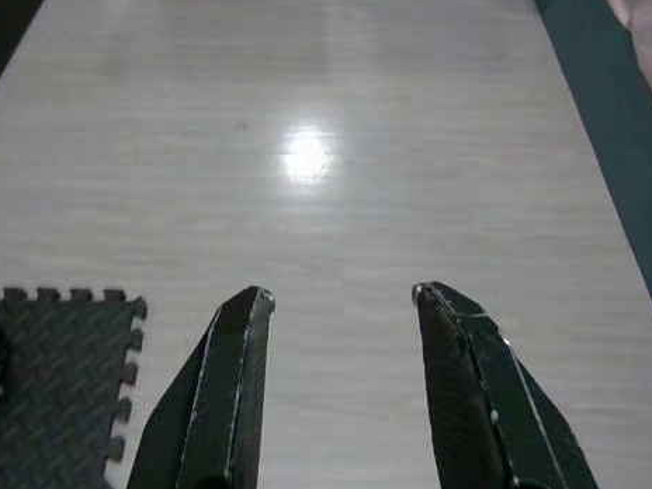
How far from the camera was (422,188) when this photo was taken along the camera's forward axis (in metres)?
0.994

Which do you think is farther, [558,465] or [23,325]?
[23,325]

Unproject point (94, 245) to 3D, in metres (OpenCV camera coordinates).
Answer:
(-0.368, 0.002, 0.902)

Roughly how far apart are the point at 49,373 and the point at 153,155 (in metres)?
0.408

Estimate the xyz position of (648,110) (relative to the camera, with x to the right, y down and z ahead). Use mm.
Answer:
(505, -210, 919)

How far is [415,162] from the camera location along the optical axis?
103.1 cm

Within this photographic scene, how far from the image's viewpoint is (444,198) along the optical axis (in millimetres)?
984

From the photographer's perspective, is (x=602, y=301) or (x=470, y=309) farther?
(x=602, y=301)

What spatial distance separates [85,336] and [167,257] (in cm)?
16.9

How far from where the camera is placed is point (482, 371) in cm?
8.1

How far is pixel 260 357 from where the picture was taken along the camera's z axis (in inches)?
3.81

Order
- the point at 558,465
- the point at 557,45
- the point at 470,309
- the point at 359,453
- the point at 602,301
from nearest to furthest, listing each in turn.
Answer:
1. the point at 558,465
2. the point at 470,309
3. the point at 359,453
4. the point at 602,301
5. the point at 557,45

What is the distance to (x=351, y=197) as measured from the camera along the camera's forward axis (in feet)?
3.211

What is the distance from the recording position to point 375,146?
1.047m

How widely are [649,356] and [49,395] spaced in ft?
2.833

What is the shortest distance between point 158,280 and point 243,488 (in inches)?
32.86

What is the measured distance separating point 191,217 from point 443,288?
0.875 meters

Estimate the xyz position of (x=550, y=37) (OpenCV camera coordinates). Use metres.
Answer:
(0.484, -0.449, 1.261)

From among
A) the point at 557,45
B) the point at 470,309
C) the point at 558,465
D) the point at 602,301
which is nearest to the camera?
the point at 558,465

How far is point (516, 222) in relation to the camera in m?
0.965

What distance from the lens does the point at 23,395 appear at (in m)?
0.800

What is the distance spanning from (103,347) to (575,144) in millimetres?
892

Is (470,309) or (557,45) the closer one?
(470,309)
